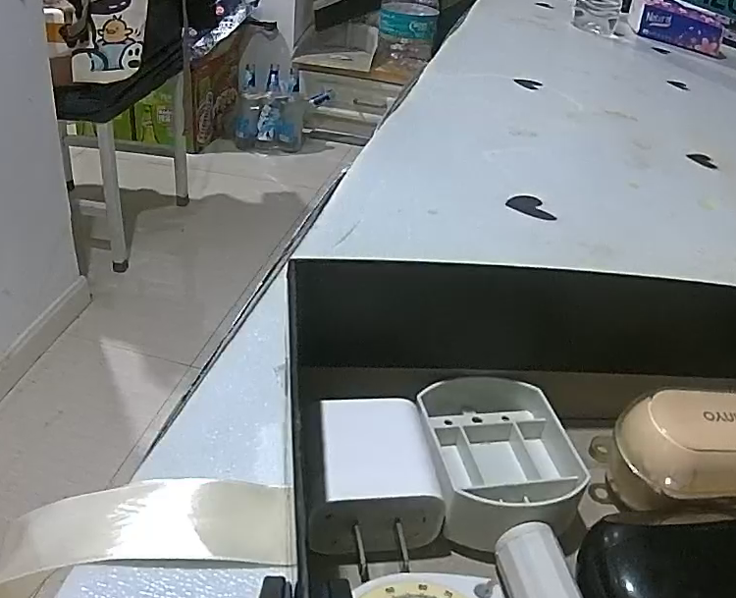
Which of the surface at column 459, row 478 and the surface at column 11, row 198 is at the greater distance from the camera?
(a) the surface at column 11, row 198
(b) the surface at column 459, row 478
a
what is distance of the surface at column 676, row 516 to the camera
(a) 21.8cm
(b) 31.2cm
a
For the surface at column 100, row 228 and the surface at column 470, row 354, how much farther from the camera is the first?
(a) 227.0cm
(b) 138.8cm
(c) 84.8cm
b
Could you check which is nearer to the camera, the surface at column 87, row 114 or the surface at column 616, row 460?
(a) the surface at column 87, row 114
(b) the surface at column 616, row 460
b
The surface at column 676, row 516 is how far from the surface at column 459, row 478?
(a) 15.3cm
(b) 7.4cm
b
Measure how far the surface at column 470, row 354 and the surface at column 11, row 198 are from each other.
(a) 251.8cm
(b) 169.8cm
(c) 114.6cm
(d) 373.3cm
c
